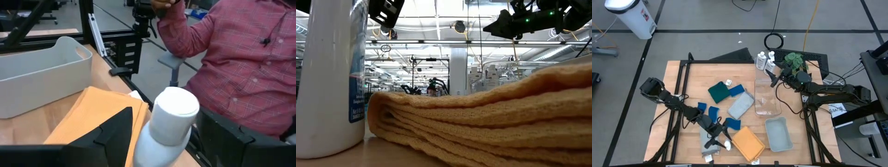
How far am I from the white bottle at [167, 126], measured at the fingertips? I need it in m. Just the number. 0.027
